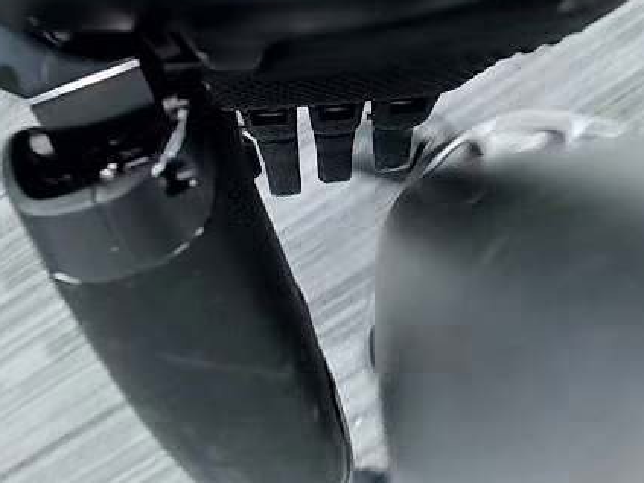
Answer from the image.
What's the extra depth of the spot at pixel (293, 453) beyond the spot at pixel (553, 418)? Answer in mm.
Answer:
22 millimetres.
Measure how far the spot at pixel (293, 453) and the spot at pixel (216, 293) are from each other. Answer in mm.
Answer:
45 millimetres.
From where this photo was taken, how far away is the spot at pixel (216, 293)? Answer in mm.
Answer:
66 millimetres.
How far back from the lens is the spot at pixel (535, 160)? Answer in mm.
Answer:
82 millimetres.
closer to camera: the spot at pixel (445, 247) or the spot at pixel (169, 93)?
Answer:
The spot at pixel (169, 93).
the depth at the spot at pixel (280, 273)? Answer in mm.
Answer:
81 millimetres.
